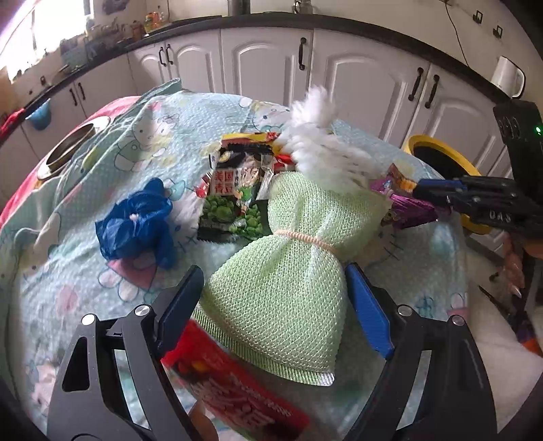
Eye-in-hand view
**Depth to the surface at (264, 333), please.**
89 mm

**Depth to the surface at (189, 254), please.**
145 mm

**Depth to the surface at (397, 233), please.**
160 mm

